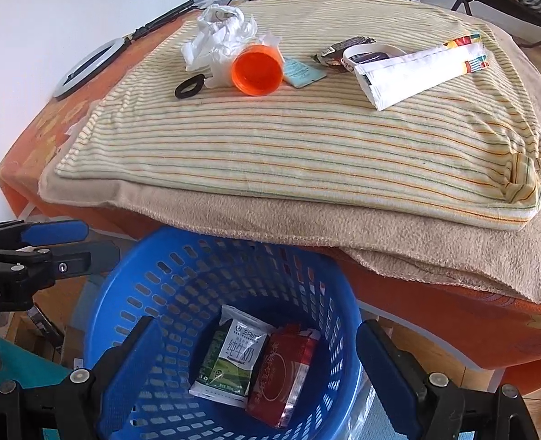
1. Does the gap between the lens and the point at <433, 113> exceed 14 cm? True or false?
true
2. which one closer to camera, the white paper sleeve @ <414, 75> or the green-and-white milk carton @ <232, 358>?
Going with the white paper sleeve.
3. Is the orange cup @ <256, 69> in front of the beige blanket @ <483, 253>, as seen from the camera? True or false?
false
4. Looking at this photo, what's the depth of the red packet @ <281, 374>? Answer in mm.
Approximately 353 mm.
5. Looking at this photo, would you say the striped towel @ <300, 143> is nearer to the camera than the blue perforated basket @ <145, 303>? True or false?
true
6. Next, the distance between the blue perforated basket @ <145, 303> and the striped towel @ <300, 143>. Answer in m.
About 0.241 m apart.
